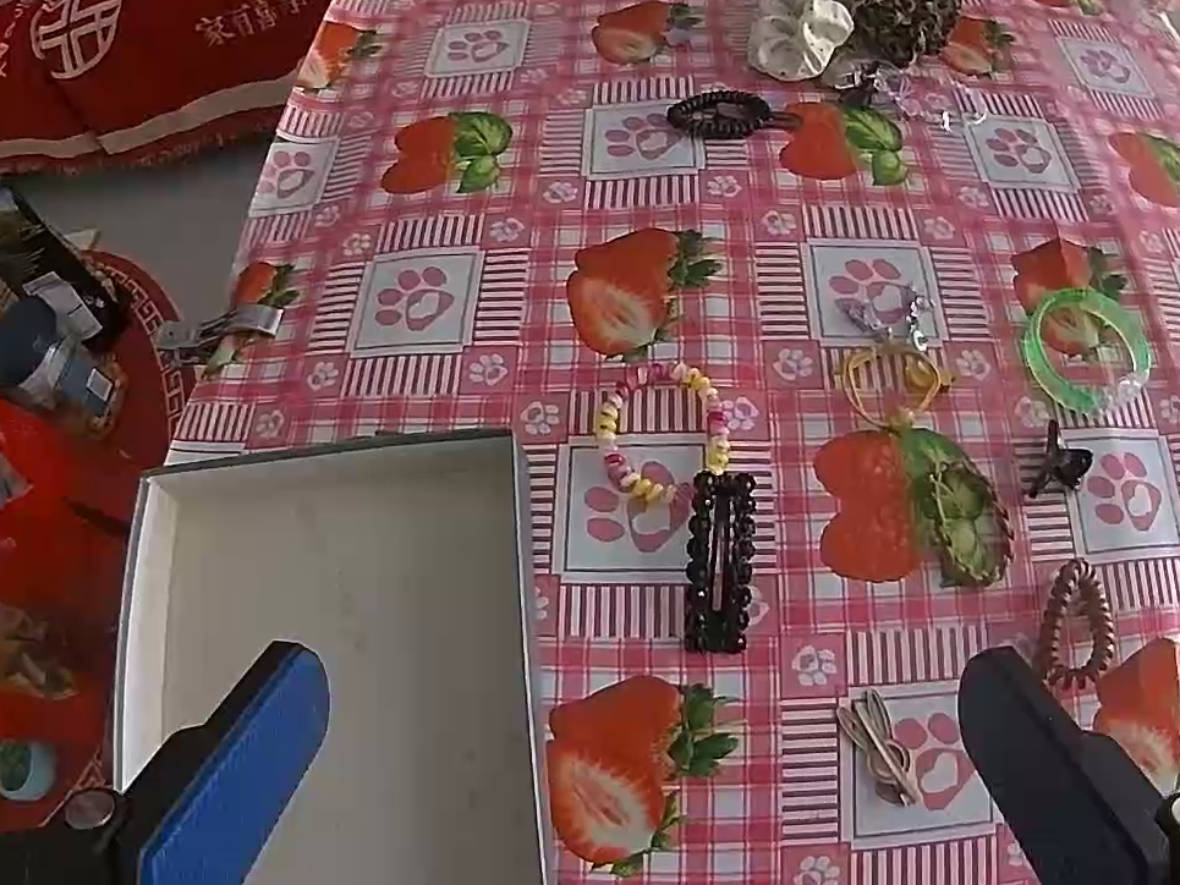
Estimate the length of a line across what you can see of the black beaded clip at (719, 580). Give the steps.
Physical size ≈ 7.8 cm
Edges: (716, 650), (724, 473)
Apparent size = √((724 − 716)² + (650 − 473)²) = 177 px
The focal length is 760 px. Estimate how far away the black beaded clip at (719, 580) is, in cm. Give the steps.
Distance = focal length × physical size / apparent size = 760 × 7.8 / 177 = 33.5 cm
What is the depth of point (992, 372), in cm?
36.8
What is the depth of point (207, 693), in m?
0.313
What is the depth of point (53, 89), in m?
0.992
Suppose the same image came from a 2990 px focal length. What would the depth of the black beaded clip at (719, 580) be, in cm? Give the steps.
Distance = focal length × physical size / apparent size = 2990 × 7.8 / 177 = 131.8 cm
